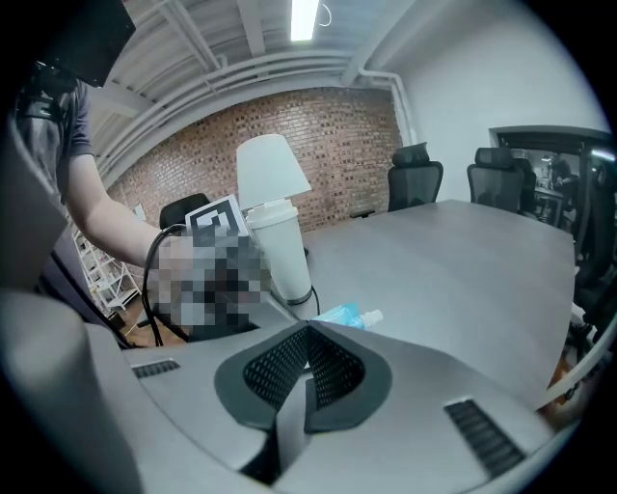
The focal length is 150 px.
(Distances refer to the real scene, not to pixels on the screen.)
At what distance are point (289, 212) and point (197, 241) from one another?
0.13 m

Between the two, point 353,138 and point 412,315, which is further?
point 353,138

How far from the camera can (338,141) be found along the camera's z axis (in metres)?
1.68

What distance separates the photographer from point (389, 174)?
1097 mm

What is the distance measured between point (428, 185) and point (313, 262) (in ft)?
3.36

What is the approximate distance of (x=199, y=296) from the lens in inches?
4.91

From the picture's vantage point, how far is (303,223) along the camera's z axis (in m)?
2.02

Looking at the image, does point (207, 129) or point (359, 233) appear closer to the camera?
point (359, 233)

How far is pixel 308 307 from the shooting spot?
0.27 meters

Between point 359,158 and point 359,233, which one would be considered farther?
point 359,158

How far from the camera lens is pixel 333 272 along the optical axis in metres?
0.35

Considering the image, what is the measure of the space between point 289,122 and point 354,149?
3.066ft

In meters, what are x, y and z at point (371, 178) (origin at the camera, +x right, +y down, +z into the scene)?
(0.934, -0.988, 1.894)

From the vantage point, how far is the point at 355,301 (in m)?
0.25

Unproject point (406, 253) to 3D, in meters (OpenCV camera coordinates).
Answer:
(0.262, 0.019, 0.341)

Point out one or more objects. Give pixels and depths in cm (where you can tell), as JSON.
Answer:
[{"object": "white wall", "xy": [464, 77]}, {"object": "brick wall", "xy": [317, 145], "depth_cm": 167.7}]

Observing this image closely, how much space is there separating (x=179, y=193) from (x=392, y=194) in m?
2.66

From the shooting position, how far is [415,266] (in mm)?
284
